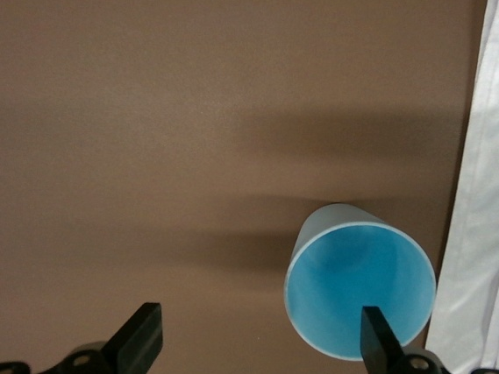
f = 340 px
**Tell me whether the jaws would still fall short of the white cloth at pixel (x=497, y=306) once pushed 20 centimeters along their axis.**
No

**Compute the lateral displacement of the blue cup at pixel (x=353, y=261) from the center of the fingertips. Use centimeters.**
6.3 centimeters to the right

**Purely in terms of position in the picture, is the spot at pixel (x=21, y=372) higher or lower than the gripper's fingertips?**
Lower

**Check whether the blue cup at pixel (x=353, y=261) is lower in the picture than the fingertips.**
No

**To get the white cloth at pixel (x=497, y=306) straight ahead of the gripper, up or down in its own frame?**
Down

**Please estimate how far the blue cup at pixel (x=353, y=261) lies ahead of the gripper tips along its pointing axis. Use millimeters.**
90 millimeters

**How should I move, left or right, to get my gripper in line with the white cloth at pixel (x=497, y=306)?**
Right

